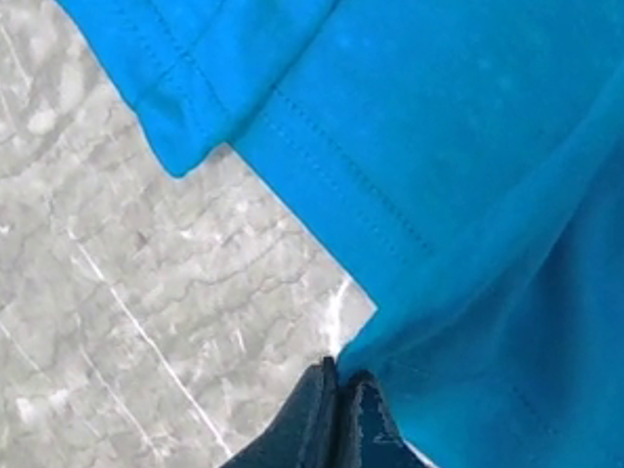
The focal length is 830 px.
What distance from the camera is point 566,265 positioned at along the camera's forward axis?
167 mm

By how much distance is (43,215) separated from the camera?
0.226 meters

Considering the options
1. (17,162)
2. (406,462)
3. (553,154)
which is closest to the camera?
(406,462)

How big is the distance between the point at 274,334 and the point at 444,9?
90mm

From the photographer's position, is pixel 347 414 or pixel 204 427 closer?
pixel 347 414

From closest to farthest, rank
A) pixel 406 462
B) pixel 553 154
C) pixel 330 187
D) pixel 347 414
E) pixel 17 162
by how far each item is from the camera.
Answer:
pixel 406 462 < pixel 347 414 < pixel 553 154 < pixel 330 187 < pixel 17 162

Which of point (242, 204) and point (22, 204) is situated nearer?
point (242, 204)

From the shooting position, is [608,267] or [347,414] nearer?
[347,414]

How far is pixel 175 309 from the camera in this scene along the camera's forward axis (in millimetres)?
218

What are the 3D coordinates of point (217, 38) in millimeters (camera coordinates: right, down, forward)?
(-20, -41, 181)

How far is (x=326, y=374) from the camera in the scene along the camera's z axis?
0.463ft

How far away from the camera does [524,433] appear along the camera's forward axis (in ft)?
0.599

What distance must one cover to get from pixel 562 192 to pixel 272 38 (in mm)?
68

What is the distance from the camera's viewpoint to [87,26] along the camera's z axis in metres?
0.194

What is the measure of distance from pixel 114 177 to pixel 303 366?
0.067 m

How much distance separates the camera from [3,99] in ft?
0.723

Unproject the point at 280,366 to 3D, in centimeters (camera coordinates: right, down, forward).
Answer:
(-0.8, 3.4, 20.9)

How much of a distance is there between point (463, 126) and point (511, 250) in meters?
0.028

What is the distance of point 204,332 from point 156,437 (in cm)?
4.1

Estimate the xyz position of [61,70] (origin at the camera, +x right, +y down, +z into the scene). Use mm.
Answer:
(-61, -40, 210)

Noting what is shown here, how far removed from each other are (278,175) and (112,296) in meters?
0.065

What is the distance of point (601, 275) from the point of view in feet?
0.539

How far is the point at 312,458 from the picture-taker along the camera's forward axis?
0.325 ft
